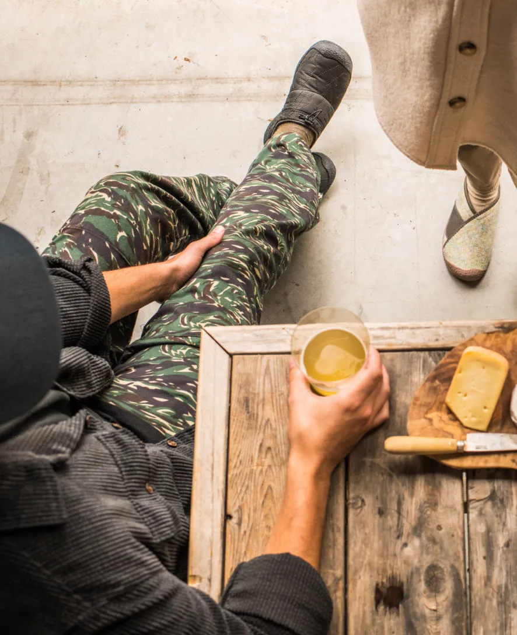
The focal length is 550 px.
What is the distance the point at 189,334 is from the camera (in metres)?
1.07

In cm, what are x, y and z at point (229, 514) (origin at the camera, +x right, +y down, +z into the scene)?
(-4, 27, 74)

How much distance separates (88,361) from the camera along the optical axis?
2.99ft

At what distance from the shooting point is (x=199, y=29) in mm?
1723

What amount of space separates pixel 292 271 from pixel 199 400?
31.7 inches

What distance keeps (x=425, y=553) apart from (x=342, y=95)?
1.29 meters

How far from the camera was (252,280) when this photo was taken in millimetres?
1194

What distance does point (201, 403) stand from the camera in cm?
79

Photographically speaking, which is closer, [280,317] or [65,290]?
[65,290]

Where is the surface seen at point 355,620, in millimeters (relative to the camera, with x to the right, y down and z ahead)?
(122, 379, 686)

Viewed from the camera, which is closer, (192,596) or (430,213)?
(192,596)

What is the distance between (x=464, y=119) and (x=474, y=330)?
290mm

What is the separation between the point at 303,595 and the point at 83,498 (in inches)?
11.5

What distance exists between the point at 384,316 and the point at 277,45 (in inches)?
35.7

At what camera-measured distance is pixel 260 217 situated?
48.0 inches

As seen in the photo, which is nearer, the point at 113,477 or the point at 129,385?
the point at 113,477

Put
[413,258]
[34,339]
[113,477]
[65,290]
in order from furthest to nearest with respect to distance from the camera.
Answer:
1. [413,258]
2. [65,290]
3. [113,477]
4. [34,339]

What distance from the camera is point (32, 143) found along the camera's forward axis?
174cm

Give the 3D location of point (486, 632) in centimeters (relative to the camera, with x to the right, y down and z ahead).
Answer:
(28, 39, 67)

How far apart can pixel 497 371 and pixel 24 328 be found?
1.92ft

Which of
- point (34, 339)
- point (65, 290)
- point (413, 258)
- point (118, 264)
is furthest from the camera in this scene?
point (413, 258)

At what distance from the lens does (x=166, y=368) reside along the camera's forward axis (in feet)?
3.37

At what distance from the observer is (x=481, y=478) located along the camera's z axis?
0.72 m
